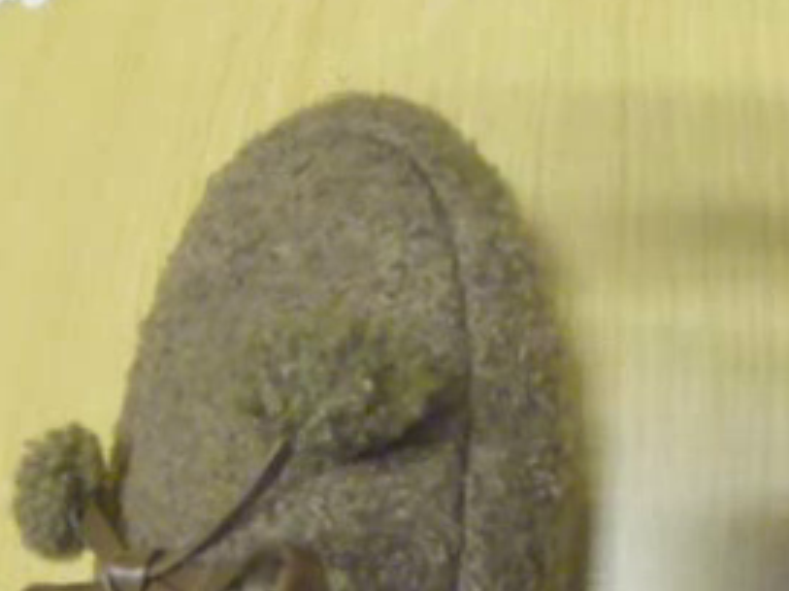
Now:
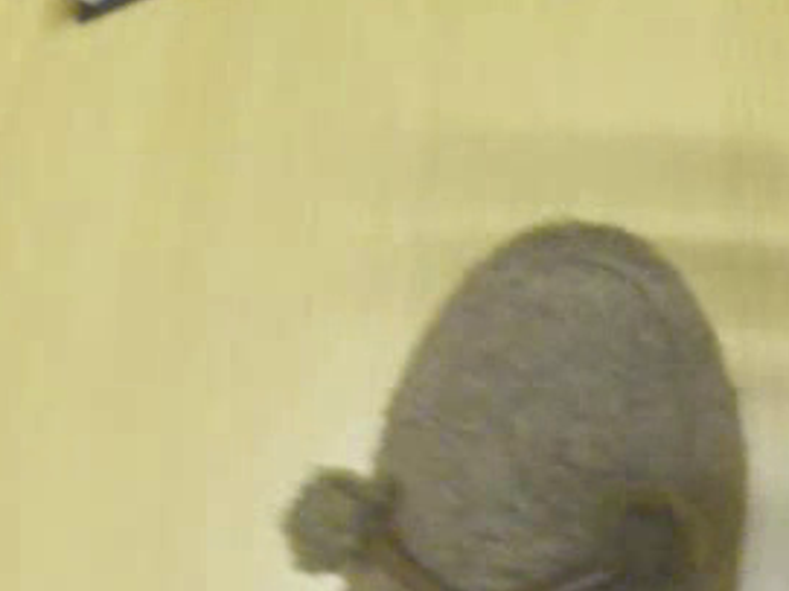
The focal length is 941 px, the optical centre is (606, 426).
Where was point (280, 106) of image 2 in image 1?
[731, 6]
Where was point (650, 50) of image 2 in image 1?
out of view
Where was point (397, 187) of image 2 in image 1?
out of view
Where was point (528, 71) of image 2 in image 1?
out of view
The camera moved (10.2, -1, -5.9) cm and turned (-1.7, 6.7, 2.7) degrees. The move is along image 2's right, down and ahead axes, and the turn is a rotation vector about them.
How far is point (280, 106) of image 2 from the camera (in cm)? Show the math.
Same point in image 1: (731, 6)
Lens distortion: too large to triangulate
Depth ≈ 26.4 cm
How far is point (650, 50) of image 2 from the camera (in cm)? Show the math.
Same point in image 1: out of view, so can't triangulate
Depth ≈ 26.4 cm
